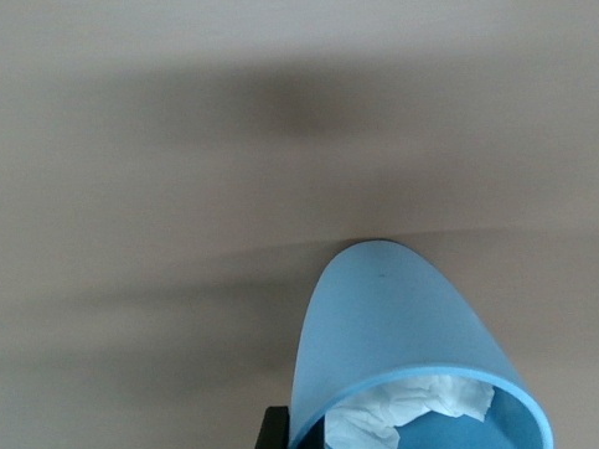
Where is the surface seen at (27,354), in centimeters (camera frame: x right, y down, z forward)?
(-13.9, 6.7, 24.8)

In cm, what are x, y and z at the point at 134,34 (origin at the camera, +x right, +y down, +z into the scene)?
(-6.2, -7.1, 18.8)

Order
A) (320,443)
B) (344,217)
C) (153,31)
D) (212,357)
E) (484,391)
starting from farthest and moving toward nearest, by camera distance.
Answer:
(212,357) → (344,217) → (153,31) → (484,391) → (320,443)

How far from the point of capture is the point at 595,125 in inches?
7.77

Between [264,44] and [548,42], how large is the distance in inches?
4.33

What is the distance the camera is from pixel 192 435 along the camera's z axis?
0.27 m

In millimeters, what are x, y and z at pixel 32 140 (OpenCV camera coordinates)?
(-109, -34, 204)

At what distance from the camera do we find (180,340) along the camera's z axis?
0.24 m

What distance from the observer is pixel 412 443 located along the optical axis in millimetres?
183

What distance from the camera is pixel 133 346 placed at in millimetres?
245

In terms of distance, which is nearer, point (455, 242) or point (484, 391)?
point (484, 391)

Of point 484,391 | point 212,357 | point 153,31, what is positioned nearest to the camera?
point 484,391

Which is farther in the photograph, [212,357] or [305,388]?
[212,357]

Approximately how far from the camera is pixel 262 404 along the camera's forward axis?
260mm

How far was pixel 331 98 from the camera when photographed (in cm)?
19.5

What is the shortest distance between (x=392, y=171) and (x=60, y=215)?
0.15 meters

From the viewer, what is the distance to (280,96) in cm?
19.5

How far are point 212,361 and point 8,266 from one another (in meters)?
0.11

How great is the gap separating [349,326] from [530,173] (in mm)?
115

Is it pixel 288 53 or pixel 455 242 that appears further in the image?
pixel 455 242

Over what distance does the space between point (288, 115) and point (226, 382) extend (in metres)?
0.14

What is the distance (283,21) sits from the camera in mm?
185

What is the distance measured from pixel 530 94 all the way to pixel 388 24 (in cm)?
6.5
